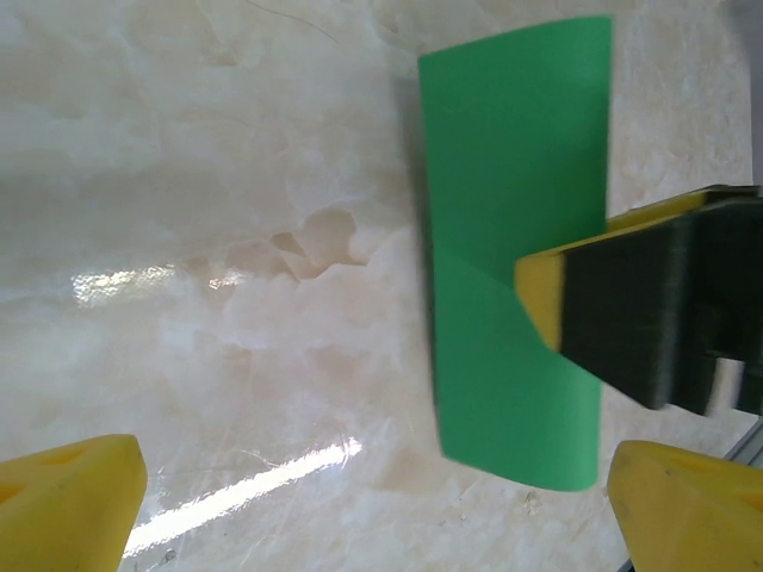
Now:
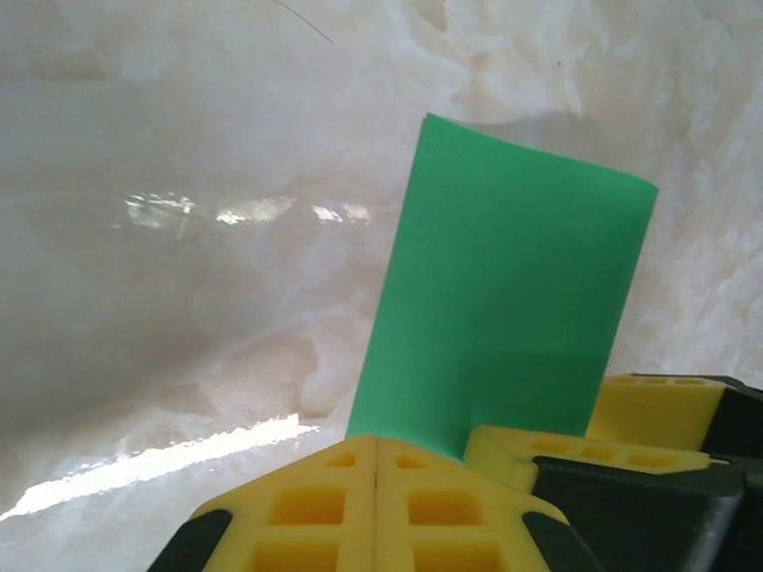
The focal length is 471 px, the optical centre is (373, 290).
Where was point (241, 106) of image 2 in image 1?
[297, 77]
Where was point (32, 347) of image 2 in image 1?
[211, 202]
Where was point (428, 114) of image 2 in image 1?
[396, 80]
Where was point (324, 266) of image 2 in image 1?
[351, 168]
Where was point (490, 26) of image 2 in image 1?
[423, 29]
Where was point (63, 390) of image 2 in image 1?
[226, 228]
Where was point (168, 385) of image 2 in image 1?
[276, 232]
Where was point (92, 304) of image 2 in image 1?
[236, 181]
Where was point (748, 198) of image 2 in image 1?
[638, 139]
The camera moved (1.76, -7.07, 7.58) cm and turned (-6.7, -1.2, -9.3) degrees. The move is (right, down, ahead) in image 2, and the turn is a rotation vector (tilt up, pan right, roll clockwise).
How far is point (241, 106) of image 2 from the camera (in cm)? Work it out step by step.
In image 1: (297, 77)
Lens distortion: small
With the camera's turn undone = (297, 77) rotated by (6.7, 1.2, 9.3) degrees = (345, -2)
Shift in y = -2 - 106 = -108 px
Pixels from centre = -2 - 290 = -292 px
Depth = (focal length * move down - pixels from centre * move ahead) / shift = (471 * (-7.07) - (-292) * 7.58) / (-108) = (-3329.97 - (-2213.36)) / (-108) = -1116.61 / (-108) = 10.3 cm
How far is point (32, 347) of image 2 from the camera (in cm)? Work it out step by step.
In image 1: (211, 202)
Lens distortion: small
With the camera's turn undone = (211, 202) rotated by (6.7, 1.2, 9.3) degrees = (238, 119)
Shift in y = 119 - 347 = -228 px
Pixels from centre = 119 - 290 = -171 px
Depth = (focal length * move down - pixels from centre * move ahead) / shift = (471 * (-7.07) - (-171) * 7.58) / (-228) = (-3329.97 - (-1296.18)) / (-228) = -2033.79 / (-228) = 8.9 cm
